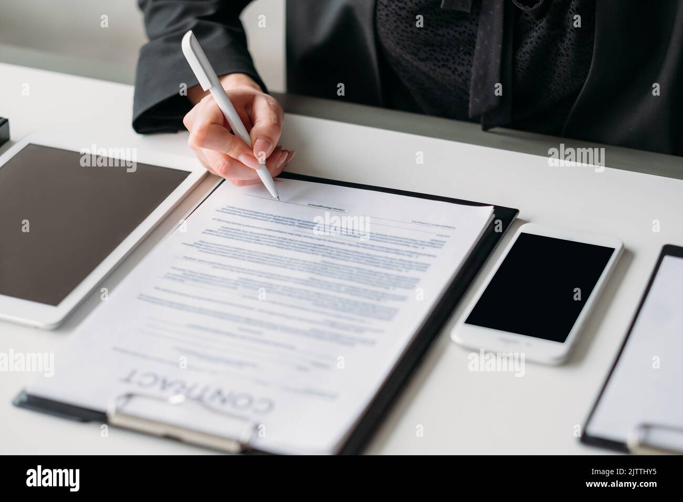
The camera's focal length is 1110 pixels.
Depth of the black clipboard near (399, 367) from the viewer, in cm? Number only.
66.5
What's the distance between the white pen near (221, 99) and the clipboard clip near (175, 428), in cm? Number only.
27.6
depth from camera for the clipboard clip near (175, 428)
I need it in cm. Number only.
62.6
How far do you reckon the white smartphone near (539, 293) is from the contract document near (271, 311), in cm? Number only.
17.2
